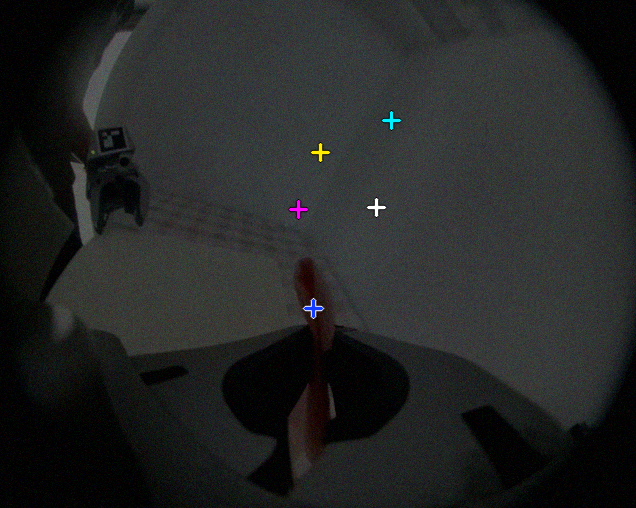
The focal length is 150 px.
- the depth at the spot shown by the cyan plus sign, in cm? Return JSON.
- {"answer_cm": 42.5}
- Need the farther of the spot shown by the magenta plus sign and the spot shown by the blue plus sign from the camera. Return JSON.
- {"answer": "spot shown by the magenta plus sign"}
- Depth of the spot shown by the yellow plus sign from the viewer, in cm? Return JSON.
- {"answer_cm": 60.8}
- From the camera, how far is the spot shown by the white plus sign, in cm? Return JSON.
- {"answer_cm": 44.4}
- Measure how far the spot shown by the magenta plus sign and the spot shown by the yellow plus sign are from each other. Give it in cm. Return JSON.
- {"answer_cm": 28.9}
